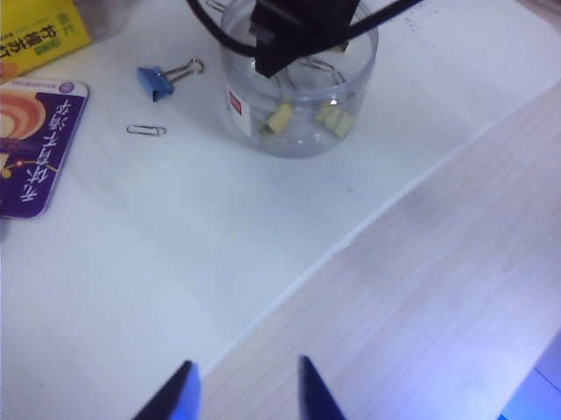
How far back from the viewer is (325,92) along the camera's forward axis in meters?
0.234

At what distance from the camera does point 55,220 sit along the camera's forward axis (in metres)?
0.256

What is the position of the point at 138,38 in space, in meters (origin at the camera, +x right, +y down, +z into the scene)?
(-0.120, -0.139, 0.321)

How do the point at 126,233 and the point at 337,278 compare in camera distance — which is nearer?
the point at 126,233

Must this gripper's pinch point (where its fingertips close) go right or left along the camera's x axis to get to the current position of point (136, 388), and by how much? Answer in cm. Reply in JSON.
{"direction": "left", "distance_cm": 7.4}

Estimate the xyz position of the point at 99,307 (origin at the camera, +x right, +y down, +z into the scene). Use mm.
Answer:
(-111, 57, 236)

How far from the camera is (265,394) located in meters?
0.275

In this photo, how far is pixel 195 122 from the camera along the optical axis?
0.959 ft

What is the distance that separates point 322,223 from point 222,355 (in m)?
0.103

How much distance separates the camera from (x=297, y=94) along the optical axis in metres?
0.233

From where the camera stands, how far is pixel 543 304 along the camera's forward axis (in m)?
0.312

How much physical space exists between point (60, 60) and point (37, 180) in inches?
4.22

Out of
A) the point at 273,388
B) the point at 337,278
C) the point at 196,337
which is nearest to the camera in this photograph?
the point at 196,337

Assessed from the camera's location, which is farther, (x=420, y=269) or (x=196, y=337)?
(x=420, y=269)

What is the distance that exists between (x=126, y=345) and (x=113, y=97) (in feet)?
0.588

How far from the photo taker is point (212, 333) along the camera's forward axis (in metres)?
0.234

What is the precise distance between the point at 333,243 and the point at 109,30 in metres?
0.250

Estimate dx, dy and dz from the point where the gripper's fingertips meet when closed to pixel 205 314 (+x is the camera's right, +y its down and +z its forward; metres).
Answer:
(-0.040, 0.024, 0.143)

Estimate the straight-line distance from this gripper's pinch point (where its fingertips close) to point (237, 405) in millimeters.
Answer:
202

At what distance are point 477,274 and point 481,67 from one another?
0.556 ft

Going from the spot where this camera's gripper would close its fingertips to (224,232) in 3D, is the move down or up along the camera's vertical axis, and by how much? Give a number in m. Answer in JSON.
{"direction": "up", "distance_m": 0.024}

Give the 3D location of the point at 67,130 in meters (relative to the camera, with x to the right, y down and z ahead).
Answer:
(-0.155, -0.056, 0.280)

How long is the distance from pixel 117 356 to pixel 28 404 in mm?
50

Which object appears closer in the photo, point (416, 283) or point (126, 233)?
point (126, 233)

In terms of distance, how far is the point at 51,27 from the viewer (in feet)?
0.908

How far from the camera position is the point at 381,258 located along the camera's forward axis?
321 mm

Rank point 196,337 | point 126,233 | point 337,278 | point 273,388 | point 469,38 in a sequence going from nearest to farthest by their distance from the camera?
point 196,337 → point 126,233 → point 273,388 → point 337,278 → point 469,38
